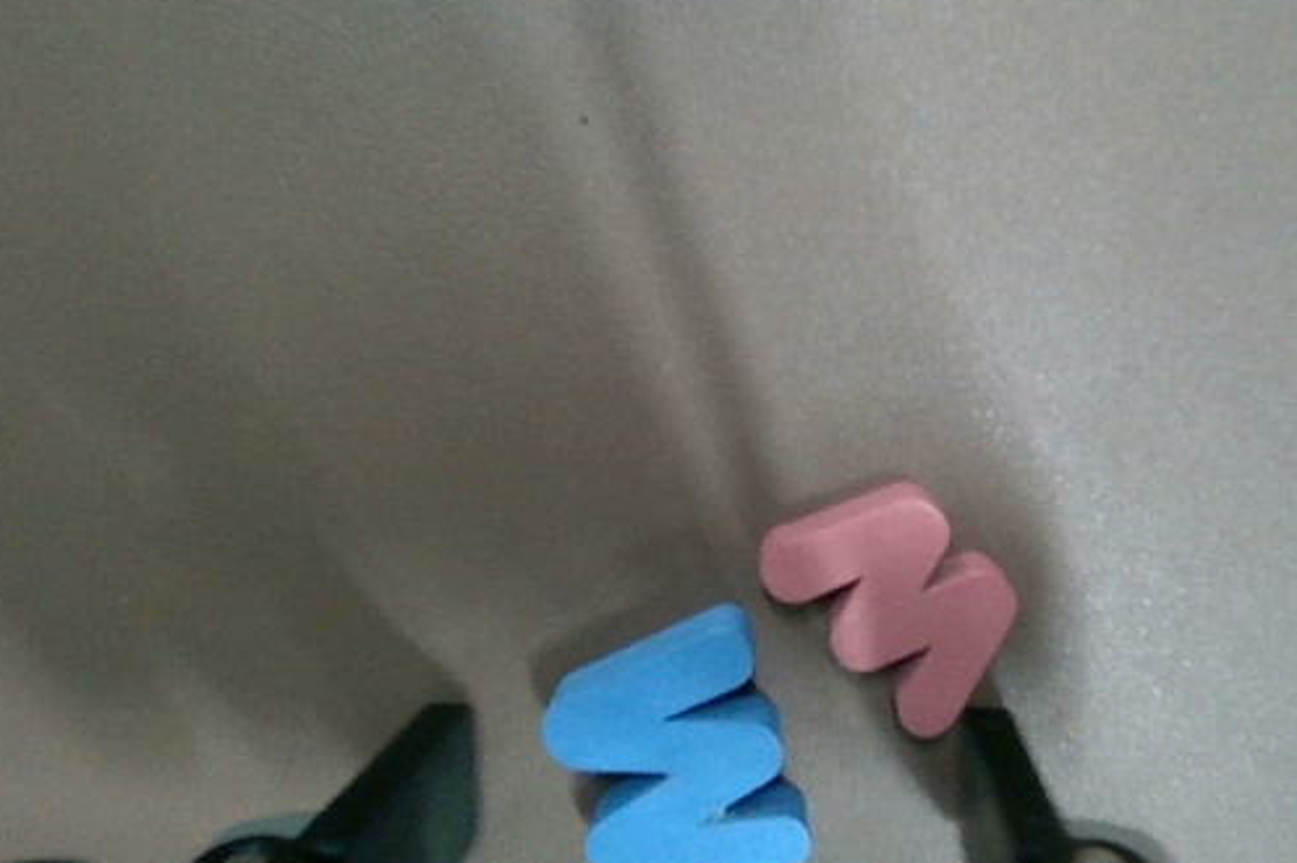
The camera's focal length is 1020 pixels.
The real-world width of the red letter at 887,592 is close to 2 cm.
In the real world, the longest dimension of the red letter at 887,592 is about 3 cm.
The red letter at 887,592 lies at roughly 13 cm from the camera.
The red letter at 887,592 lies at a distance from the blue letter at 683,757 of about 4 cm.
